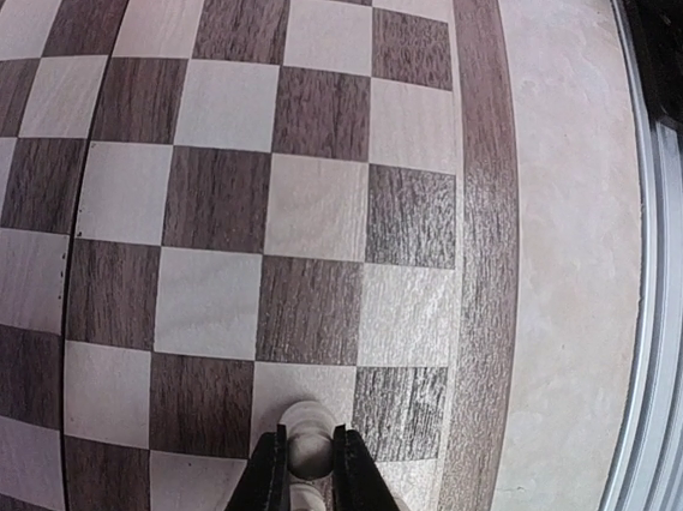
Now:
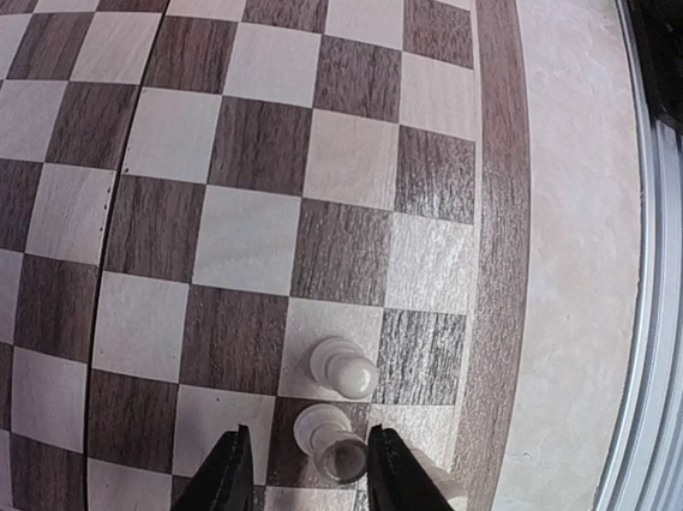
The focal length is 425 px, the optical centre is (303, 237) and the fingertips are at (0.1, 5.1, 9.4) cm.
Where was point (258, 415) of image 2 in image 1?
[230, 479]
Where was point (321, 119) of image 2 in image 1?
[281, 164]
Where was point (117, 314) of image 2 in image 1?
[83, 383]
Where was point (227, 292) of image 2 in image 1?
[190, 358]
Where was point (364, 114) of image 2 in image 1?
[329, 155]
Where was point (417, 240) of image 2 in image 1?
[391, 292]
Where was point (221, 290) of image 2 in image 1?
[184, 357]
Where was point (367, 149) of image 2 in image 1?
[334, 195]
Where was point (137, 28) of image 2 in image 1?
[83, 73]
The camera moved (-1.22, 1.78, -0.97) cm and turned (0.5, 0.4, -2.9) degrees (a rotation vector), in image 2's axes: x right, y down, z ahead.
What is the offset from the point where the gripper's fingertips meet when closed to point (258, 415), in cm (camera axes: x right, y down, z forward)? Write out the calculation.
Match in image 1: (230, 479)
Lens distortion: too large to triangulate
Depth by eye: about 12.0 cm
Right of the camera: about -1.4 cm
Down from the camera: about 5.4 cm
Offset = (right, down, depth) - fingertips = (-1.4, 5.4, 12.0) - (0.1, 5.1, 9.4) = (-1.5, 0.3, 2.6) cm
Is that point where the fingertips would close? no
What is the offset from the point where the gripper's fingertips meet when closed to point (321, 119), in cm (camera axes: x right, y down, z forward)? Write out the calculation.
Match in image 1: (281, 164)
Lens distortion: small
Without the rotation = (281, 164) rotated by (-0.5, -0.4, 2.9) degrees = (282, 167)
Disparity in y = 167 - 119 = 48 px
Pixels from centre = 167 - 237 = -70 px
Depth = (focal length * move down - pixels from centre * move ahead) / disparity = (425 * 1.78 - (-70) * (-0.97)) / 48 = (756.5 - 67.9) / 48 = 688.6 / 48 = 14.3 cm
Right of the camera = (x - centre x) * depth / focal length = (321 - 303) * 14.3 / 425 = 0.6 cm
Down from the camera = (y - centre y) * depth / focal length = (119 - 237) * 14.3 / 425 = -4.0 cm
Offset = (right, down, depth) - fingertips = (0.6, -4.0, 14.3) - (0.1, 5.1, 9.4) = (0.5, -9.1, 4.9) cm
Is that point where the fingertips would close? no
